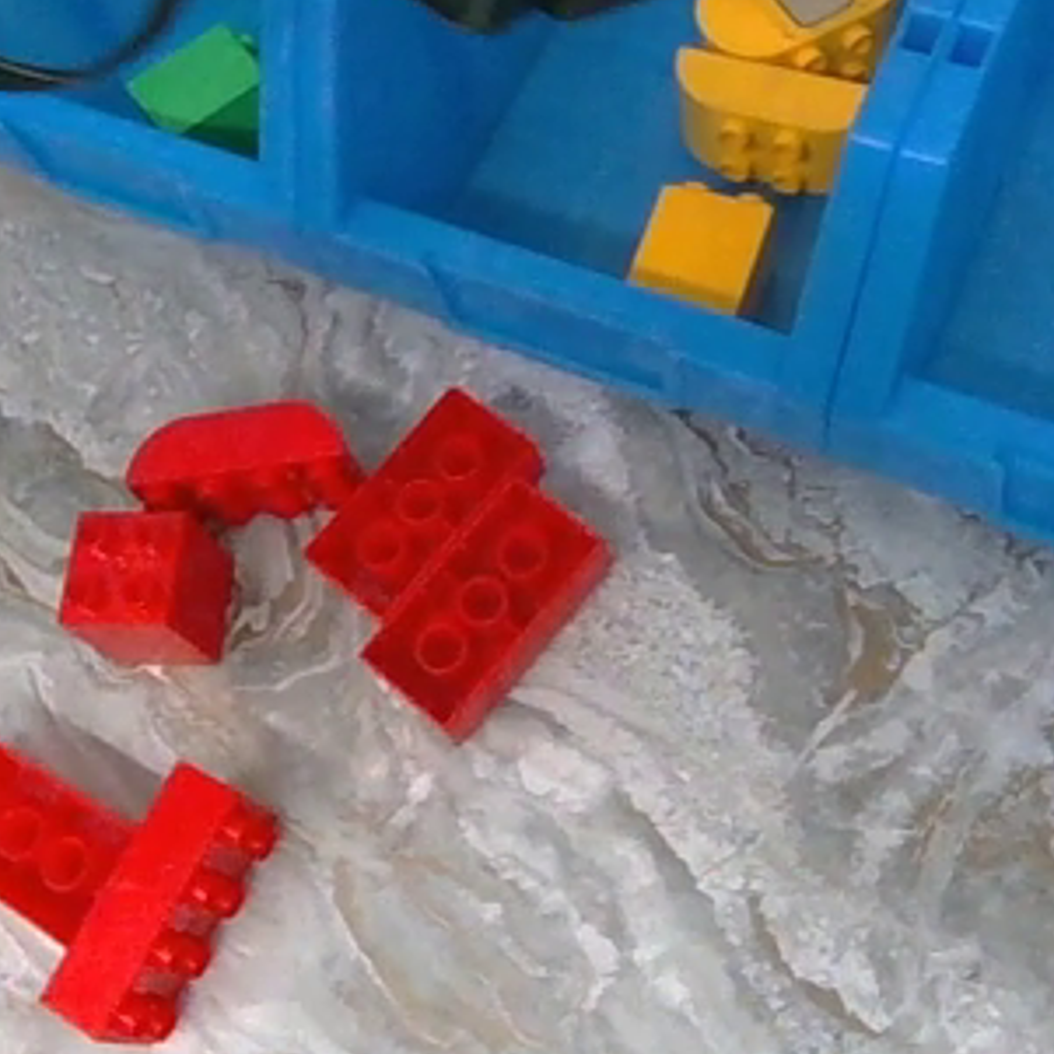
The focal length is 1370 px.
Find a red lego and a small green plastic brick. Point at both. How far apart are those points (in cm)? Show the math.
Red lego: at (505, 583), depth ≈ 36.0 cm
Small green plastic brick: at (201, 89), depth ≈ 43.9 cm
Gap in the image plane ≈ 17.4 cm
Depth gap = 43.9 - 36.0 = 7.9 cm
Total distance = √(gap in the image plane² + depth gap²) = √(17.4² + 7.9²) = 19.1 cm
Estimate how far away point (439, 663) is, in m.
0.35
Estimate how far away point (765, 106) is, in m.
0.38
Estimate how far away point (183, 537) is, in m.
0.36
